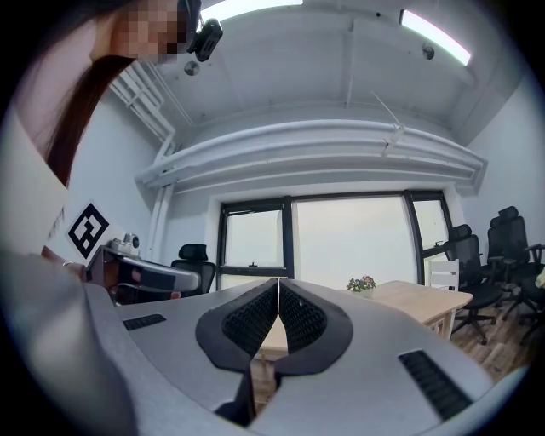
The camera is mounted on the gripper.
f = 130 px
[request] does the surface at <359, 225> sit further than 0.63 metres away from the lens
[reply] Yes
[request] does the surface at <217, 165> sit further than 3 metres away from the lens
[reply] No
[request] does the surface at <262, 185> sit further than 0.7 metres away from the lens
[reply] Yes
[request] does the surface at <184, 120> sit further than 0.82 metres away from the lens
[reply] Yes
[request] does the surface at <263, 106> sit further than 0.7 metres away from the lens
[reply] Yes
